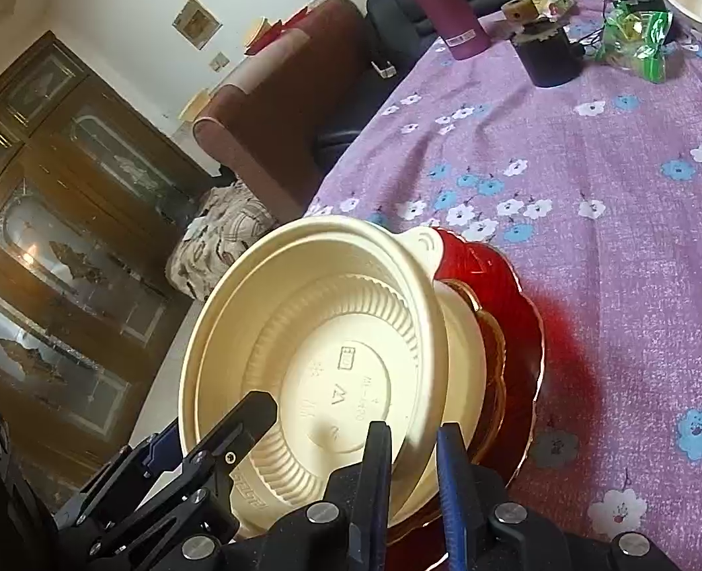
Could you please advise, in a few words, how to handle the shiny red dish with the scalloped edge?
Gently, as it may break
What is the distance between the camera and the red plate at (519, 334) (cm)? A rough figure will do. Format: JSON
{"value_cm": 16}
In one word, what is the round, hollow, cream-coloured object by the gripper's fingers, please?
Bowl
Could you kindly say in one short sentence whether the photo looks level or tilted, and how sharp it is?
The photo is tilted and looks slightly soft.
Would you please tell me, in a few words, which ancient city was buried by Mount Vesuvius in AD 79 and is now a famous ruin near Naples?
The city of Pompeii
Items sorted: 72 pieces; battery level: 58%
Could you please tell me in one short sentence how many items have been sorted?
So far, 72 pieces have been sorted.
